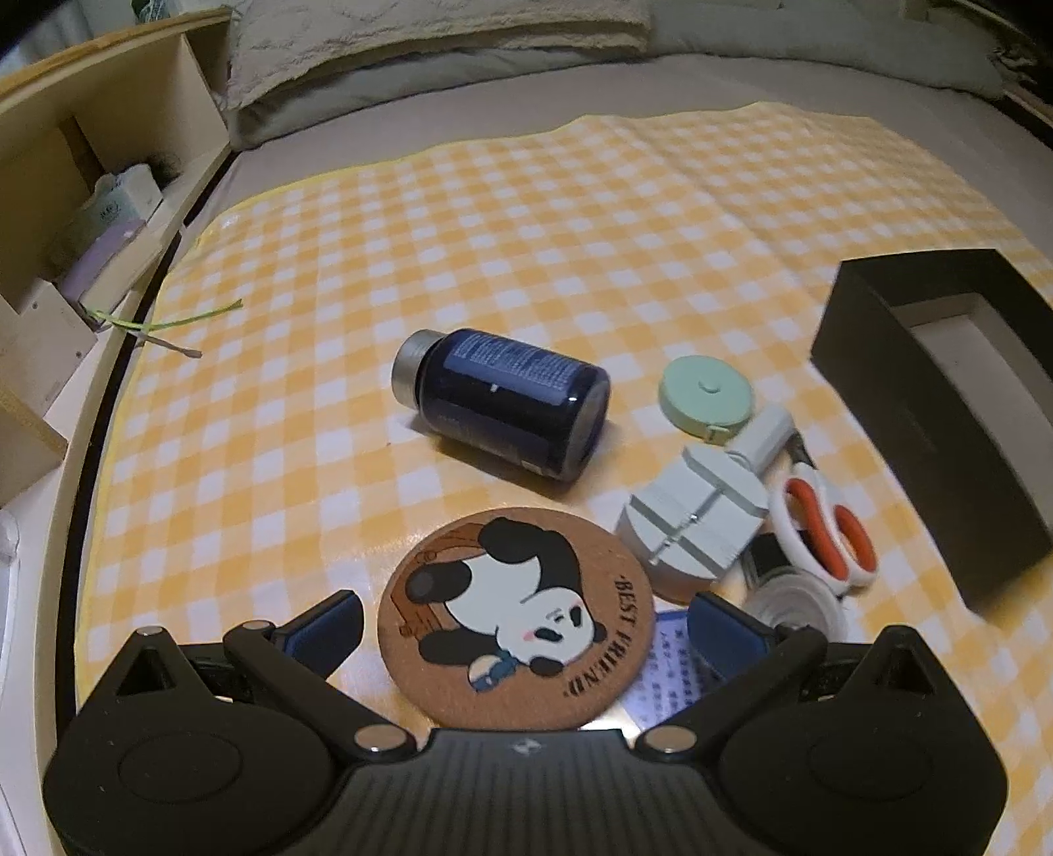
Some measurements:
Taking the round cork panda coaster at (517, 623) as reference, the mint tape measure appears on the right side in the photo.
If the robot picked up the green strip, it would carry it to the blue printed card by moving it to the right in the frame.
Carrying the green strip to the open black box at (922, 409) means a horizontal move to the right in the frame.
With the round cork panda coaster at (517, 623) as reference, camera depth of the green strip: farther.
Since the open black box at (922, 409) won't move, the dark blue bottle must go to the right in the image to meet it.
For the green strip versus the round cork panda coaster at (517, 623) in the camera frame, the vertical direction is up.
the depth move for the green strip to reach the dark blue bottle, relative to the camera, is closer
